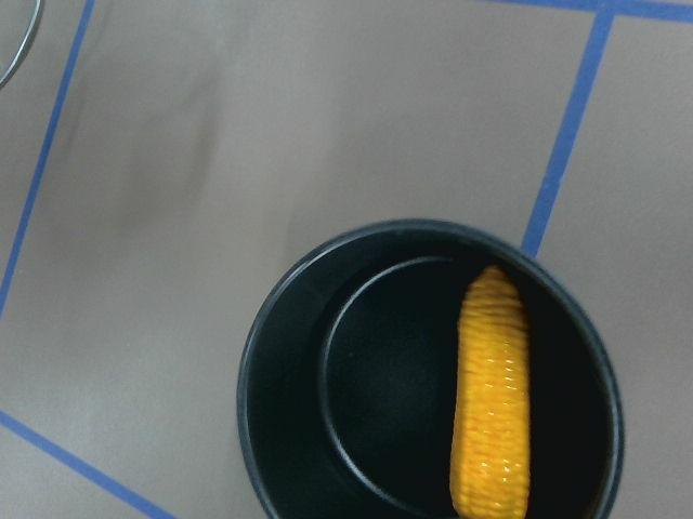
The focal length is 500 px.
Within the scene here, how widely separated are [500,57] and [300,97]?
13.5cm

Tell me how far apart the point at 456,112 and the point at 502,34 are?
54 millimetres

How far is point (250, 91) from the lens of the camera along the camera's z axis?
36.6 centimetres

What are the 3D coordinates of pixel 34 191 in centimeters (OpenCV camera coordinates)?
(-27.3, -5.8, 43.6)

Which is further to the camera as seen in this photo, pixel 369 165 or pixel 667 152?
pixel 369 165

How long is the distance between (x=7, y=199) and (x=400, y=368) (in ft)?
1.262

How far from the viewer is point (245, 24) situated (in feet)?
1.220

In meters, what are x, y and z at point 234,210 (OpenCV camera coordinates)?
(-0.081, -0.034, 0.362)

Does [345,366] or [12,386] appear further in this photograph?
[12,386]

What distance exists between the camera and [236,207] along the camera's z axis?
1.187ft

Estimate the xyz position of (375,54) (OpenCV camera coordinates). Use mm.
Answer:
(19, -136, 334)

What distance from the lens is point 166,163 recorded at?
387mm

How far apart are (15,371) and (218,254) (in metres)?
0.224

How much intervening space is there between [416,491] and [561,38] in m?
0.282

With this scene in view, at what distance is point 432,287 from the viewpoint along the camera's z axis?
304mm

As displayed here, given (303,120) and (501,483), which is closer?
(501,483)

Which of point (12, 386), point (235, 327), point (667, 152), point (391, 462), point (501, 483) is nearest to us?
point (501, 483)

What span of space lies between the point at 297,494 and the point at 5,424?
310 mm

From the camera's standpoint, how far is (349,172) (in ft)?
1.095

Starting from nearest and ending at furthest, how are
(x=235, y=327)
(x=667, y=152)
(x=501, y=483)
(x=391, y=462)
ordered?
(x=501, y=483), (x=667, y=152), (x=391, y=462), (x=235, y=327)

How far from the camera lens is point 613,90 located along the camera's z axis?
11.07 inches

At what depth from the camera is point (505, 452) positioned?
0.810 ft

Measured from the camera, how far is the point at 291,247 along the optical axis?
0.344 metres
